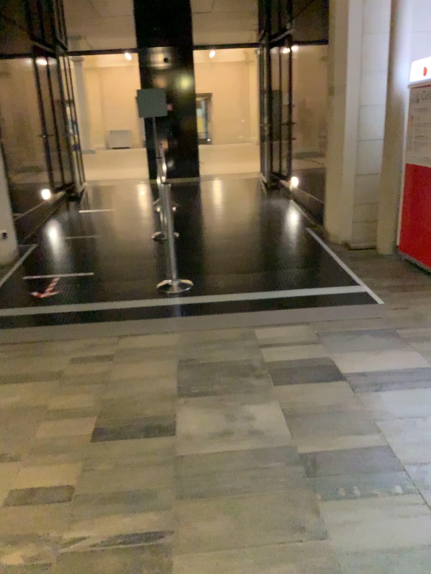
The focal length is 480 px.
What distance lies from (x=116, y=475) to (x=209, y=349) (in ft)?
4.52

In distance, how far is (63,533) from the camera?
1.94 meters

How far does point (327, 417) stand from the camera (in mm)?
2613

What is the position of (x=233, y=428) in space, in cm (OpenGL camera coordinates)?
(10, -79, -256)

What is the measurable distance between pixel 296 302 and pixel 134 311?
141 centimetres

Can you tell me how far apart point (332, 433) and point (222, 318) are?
168 cm

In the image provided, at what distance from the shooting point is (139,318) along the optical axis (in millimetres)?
4086

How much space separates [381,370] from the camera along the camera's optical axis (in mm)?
3059

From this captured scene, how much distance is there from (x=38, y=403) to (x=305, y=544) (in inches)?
69.5

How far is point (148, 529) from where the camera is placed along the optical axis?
1938 mm

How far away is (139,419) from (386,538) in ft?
4.53

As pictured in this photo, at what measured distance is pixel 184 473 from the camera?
2.24 m

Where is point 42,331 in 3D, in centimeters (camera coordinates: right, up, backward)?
(-140, -42, -391)

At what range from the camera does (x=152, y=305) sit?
4293 mm

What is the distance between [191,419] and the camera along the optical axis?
266 cm

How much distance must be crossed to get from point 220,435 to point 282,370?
794 millimetres

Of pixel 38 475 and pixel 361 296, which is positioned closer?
pixel 38 475

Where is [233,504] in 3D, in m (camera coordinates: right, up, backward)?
(0.08, -0.95, -2.04)

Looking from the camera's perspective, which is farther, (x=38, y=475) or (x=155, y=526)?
(x=38, y=475)

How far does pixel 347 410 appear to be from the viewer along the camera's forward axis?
105 inches

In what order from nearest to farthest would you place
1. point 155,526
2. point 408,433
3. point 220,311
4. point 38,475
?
point 155,526, point 38,475, point 408,433, point 220,311

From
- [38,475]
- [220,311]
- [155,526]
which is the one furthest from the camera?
[220,311]
